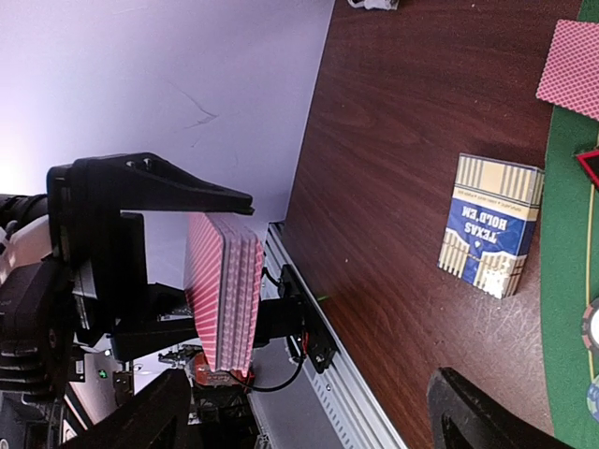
[request] What's the camera's distance to pixel (296, 198)? Reply in plain English.
[reply] From the viewpoint of this photo, pixel (296, 198) is 21.1 in away.
[request] What's the camera's distance to pixel (431, 177)? Reply in plain English.
[reply] From the viewpoint of this photo, pixel (431, 177) is 10.5 in away.
[request] What's the camera's distance to pixel (69, 181)? Reply in plain English.
[reply] From the viewpoint of this photo, pixel (69, 181) is 4.7 in away.
[request] What's the camera's distance to pixel (220, 129)? Reply in plain English.
[reply] From the viewpoint of this photo, pixel (220, 129) is 20.1 in away.
[request] What's the camera's distance to pixel (117, 321)? Reply in plain English.
[reply] From the viewpoint of this photo, pixel (117, 321) is 6.2 in away.
[request] What's the camera's distance to pixel (242, 330)? Reply in plain English.
[reply] From the viewpoint of this photo, pixel (242, 330) is 4.7 in away.
[request] Report the depth value at pixel (269, 266). Reply in plain English.
[reply] In camera coordinates, pixel (269, 266) has a depth of 25.9 in.
[request] Estimate the distance that separates pixel (269, 266) and pixel (220, 129). Reply in plain English.
[reply] The distance from pixel (269, 266) to pixel (220, 129) is 11.7 in.
